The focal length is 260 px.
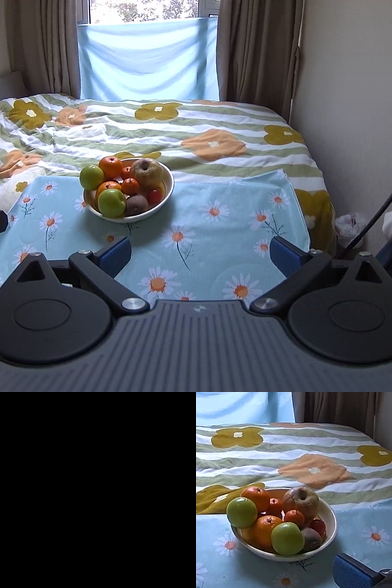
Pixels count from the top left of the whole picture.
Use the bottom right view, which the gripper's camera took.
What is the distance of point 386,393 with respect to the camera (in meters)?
1.45

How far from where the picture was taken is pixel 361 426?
1.69 m

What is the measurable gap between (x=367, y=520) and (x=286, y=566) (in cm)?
22.0

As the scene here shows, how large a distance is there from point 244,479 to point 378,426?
104.2 cm

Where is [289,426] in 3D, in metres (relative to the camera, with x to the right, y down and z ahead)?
(-0.017, -0.361, 1.441)

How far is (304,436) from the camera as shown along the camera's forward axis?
134.1cm

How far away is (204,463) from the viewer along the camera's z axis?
1.06 m

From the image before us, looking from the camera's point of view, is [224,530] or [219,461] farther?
[219,461]

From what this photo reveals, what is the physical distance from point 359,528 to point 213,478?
660 millimetres

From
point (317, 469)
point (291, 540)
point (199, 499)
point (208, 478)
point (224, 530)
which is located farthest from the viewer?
point (317, 469)

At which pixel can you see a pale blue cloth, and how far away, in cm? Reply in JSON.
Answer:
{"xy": [198, 556], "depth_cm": 42.0}

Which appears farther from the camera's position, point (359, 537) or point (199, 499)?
point (199, 499)

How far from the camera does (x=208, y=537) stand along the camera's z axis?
46.2 centimetres

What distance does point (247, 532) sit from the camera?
439mm

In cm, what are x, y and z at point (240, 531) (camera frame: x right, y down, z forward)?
(-9.2, 7.3, 44.3)

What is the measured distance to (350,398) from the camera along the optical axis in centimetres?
161.0

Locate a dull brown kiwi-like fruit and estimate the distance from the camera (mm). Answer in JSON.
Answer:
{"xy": [311, 539], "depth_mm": 421}

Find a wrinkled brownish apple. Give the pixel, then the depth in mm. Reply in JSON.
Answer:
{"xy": [301, 502], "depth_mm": 474}

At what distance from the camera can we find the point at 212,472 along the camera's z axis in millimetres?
1015

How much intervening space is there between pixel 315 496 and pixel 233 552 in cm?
18.5
